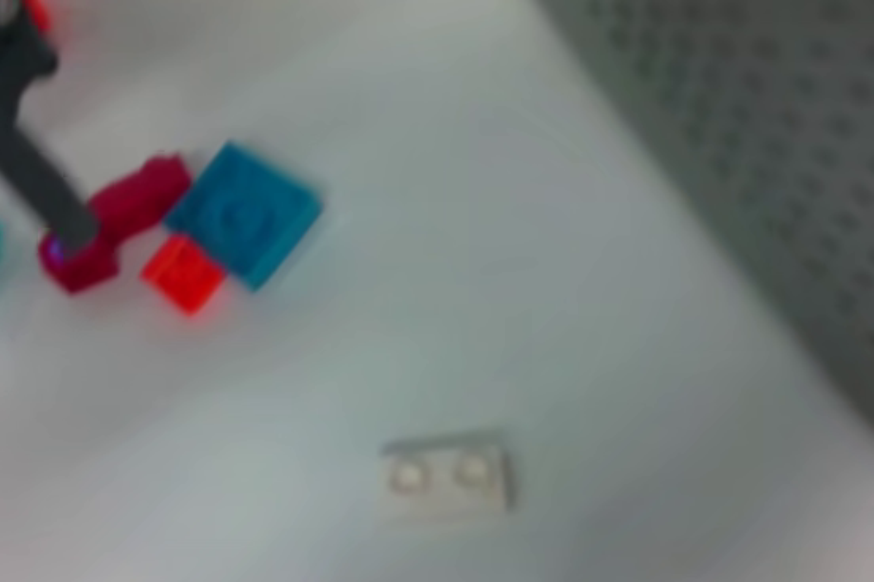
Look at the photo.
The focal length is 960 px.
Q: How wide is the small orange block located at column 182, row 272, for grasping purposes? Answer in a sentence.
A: To fit around the small orange block located at column 182, row 272, the fingers should spread 19 mm.
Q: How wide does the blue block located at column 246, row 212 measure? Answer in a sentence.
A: The blue block located at column 246, row 212 has a width of 33 mm.
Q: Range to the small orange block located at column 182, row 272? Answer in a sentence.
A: The small orange block located at column 182, row 272 is at a depth of 261 mm.
